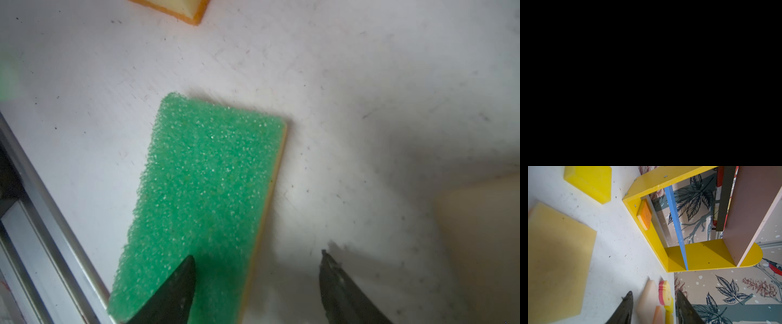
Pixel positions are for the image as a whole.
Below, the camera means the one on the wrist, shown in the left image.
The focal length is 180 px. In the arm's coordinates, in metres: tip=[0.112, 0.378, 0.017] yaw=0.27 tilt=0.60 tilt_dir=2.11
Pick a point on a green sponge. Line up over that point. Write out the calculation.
Green sponge: pixel (202, 196)
Where the gripper would land: (260, 255)
Error right in the picture ≈ -0.026 m
Error up in the picture ≈ 0.033 m
Picture right, in the arm's axes = (cos(yaw), sin(yaw)) = (cos(0.27), sin(0.27)) = (0.964, 0.267)
Picture up, in the arm's axes = (-sin(yaw), cos(yaw)) = (-0.267, 0.964)
Move = error right · picture right + error up · picture up = -0.026 · (0.964, 0.267) + 0.033 · (-0.267, 0.964) = (-0.034, 0.025) m
New position = tip + move = (0.112, 0.378) + (-0.034, 0.025) = (0.078, 0.403) m
Length of the move = √((-0.034)² + 0.025²) = 0.042 m
Lined up already (within 0.02 m)? 0.042 ≥ 0.02, so no
